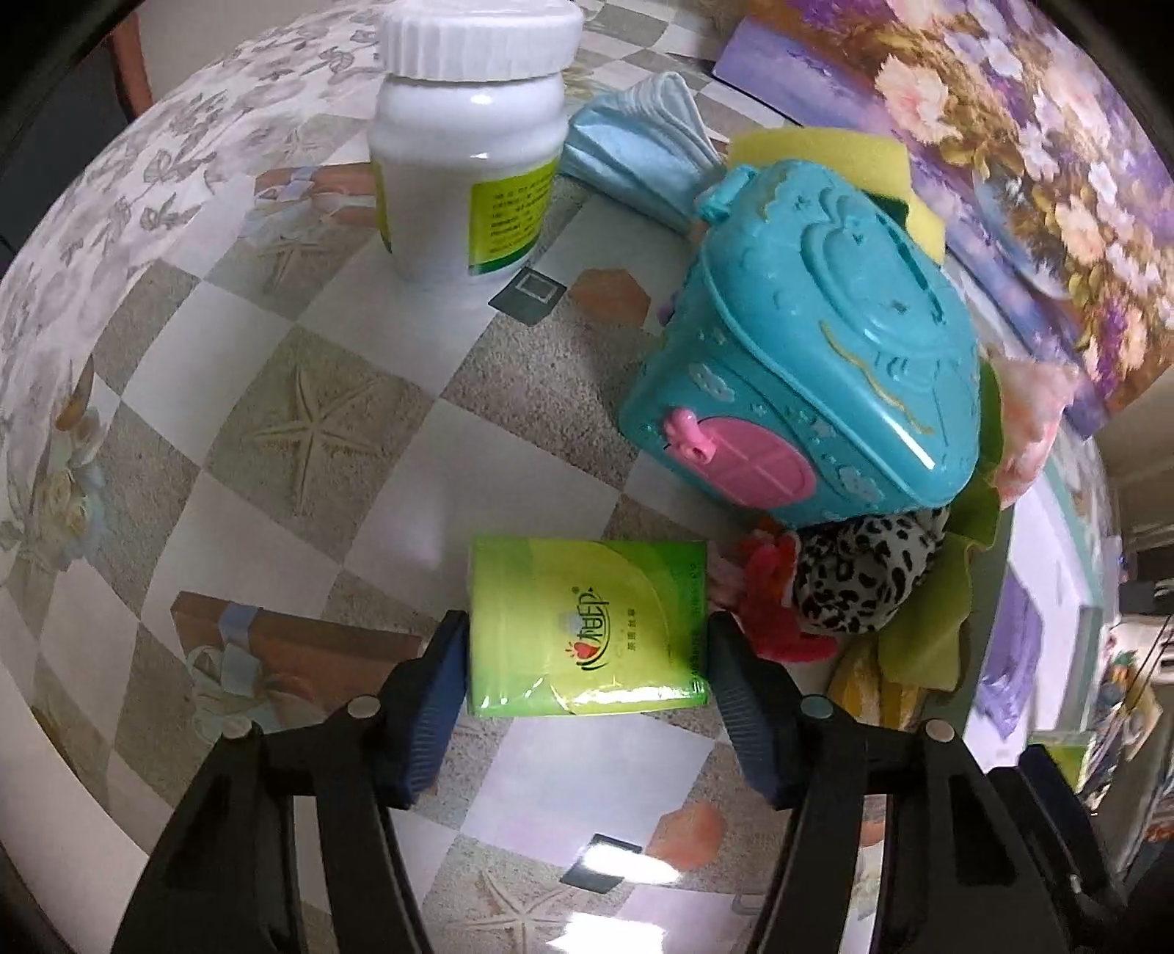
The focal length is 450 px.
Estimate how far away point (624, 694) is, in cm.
10.5
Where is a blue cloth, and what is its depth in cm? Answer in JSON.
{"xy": [637, 144], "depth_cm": 13.4}
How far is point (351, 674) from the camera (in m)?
0.112
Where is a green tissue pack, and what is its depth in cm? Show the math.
Location: (580, 627)
Opposite edges: (588, 541), (588, 713)
Apparent span = 713 - 541 = 172 px
Actual span ≈ 4.4 cm
Distance = focal length · actual span / apparent span = 450 · 4.4 / 172 = 11.5 cm
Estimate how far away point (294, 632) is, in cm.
11.0
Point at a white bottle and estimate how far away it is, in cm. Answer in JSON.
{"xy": [467, 203], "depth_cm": 9.9}
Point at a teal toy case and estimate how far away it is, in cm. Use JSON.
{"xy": [808, 385], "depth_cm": 7.0}
